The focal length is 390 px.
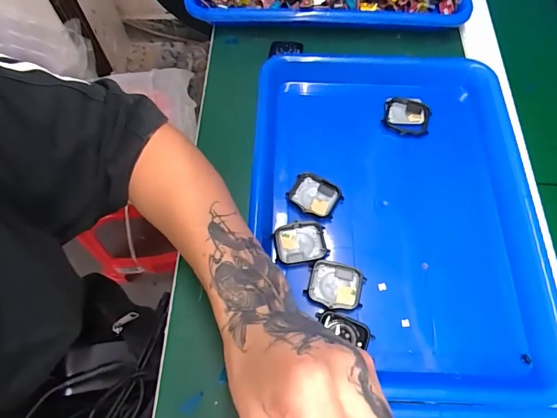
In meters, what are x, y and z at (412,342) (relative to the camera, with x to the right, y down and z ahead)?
(0.110, 0.109, 0.319)

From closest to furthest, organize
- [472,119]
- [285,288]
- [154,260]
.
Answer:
[285,288] → [472,119] → [154,260]

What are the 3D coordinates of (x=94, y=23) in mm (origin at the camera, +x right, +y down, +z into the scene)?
(-563, -565, 1192)

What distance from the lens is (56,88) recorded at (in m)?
0.297

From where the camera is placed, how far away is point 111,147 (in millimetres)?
320

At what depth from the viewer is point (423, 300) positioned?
0.337 meters

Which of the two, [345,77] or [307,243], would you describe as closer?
[307,243]

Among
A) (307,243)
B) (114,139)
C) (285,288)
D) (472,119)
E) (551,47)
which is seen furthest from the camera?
(551,47)

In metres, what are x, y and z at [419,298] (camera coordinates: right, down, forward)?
(0.122, 0.077, 0.337)

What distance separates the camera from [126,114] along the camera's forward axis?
326mm

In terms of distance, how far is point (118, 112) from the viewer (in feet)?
1.061

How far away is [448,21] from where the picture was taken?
44.4cm

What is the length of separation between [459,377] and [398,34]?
37.8 centimetres

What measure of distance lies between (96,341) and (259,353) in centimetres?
28.6

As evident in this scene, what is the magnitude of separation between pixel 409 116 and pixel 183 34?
121.3cm

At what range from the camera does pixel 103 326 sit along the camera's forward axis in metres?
0.431

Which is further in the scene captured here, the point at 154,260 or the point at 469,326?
the point at 154,260

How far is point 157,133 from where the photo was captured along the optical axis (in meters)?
0.328

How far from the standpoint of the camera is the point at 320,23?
0.454m

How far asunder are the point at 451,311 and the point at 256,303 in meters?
0.194

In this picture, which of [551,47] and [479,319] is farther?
[551,47]

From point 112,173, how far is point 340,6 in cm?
32.4

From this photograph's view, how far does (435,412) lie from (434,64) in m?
0.332
